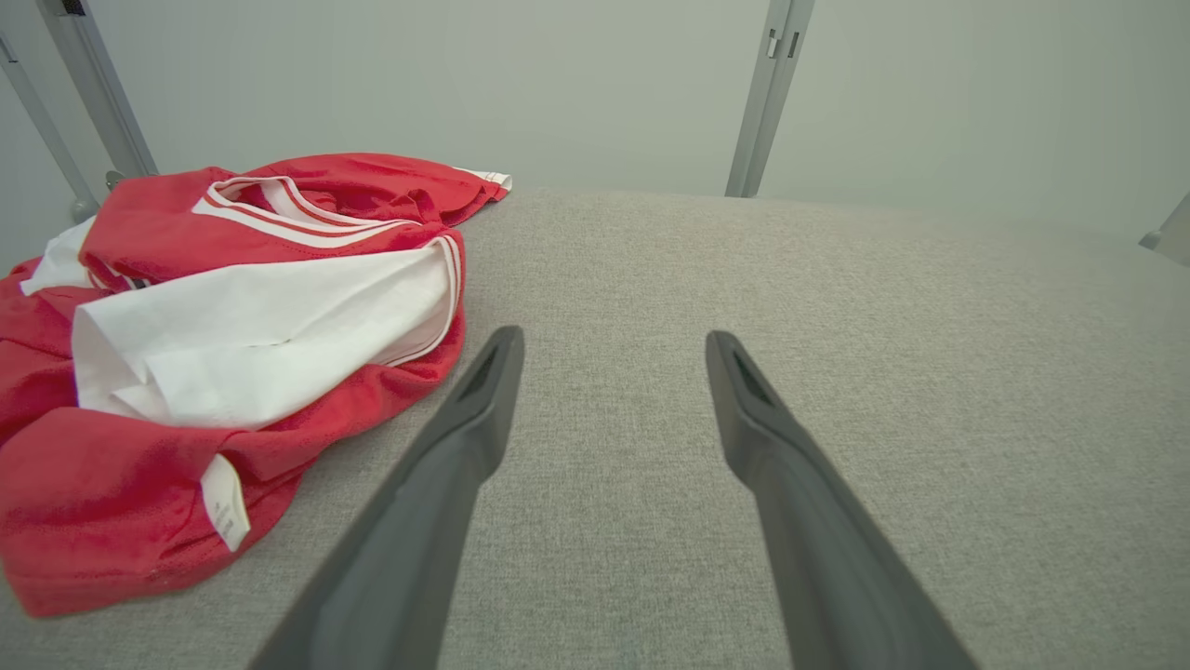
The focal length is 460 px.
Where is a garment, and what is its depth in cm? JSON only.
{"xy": [109, 538], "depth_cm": 14.5}
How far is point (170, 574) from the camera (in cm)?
14.6
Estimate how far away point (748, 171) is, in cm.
74.9
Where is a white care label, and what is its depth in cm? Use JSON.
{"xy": [220, 477], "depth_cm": 15.1}
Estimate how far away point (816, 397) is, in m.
0.23
